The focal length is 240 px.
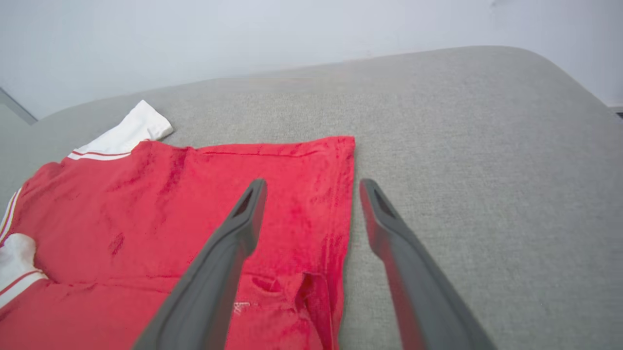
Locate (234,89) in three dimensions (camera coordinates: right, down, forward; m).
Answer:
(-0.133, -0.145, 0.419)

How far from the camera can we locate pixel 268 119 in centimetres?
32.7

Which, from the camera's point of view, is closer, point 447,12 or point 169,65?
point 447,12

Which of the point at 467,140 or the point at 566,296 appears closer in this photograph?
the point at 566,296

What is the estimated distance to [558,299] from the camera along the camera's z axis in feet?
0.505

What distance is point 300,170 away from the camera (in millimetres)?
248

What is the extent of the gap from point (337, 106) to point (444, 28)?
0.407m

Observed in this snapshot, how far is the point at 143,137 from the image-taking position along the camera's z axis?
34.5 cm

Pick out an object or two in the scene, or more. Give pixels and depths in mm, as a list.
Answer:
- garment [195, 203]: 246 mm
- grey cushion [486, 146]: 239 mm

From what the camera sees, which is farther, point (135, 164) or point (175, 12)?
point (175, 12)

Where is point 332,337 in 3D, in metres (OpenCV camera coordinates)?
(0.014, 0.109, 0.154)

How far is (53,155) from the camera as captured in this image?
374 mm

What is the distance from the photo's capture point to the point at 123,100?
508 mm

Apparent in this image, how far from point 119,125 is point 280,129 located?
0.292m

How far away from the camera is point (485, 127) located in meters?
0.256

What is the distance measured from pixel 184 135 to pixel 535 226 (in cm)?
40.3

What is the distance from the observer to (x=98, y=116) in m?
0.461

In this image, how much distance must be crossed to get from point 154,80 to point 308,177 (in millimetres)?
677
